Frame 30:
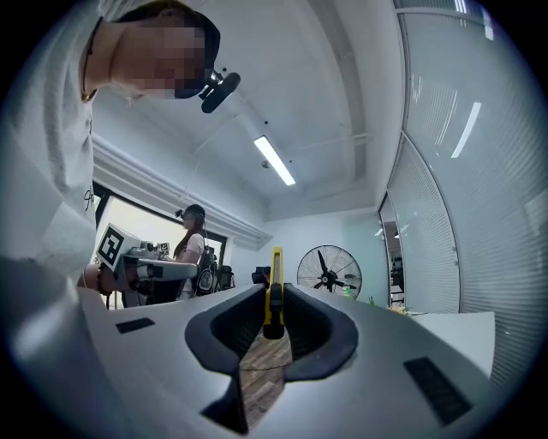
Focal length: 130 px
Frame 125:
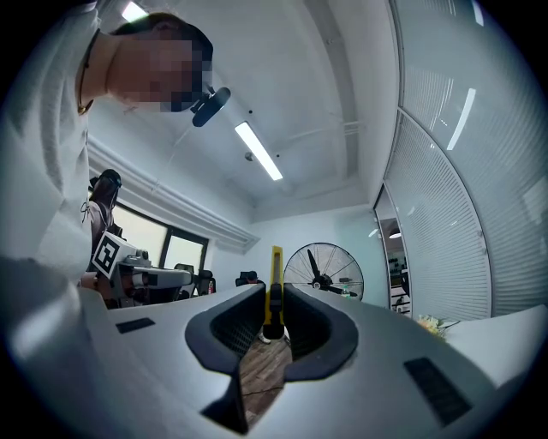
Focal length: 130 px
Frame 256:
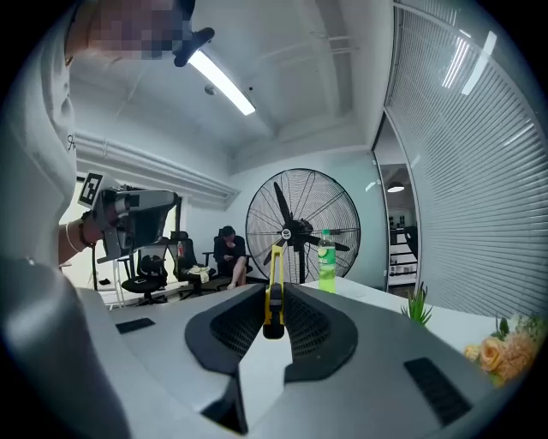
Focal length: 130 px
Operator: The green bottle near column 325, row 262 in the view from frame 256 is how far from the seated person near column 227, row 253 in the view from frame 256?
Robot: 1.79 meters
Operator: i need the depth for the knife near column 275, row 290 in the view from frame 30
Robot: 0.10 meters
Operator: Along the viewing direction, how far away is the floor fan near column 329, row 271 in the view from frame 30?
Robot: 1.41 meters
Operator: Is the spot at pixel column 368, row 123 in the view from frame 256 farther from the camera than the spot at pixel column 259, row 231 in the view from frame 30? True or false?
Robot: false
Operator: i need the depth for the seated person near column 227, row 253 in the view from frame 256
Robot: 1.92 meters
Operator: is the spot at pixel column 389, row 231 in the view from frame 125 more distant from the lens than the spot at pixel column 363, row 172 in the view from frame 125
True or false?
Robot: false
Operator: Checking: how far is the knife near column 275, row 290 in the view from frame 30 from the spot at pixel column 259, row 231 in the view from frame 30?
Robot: 3.29 meters
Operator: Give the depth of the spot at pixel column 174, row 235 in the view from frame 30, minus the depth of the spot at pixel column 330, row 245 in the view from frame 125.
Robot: 1.01 meters
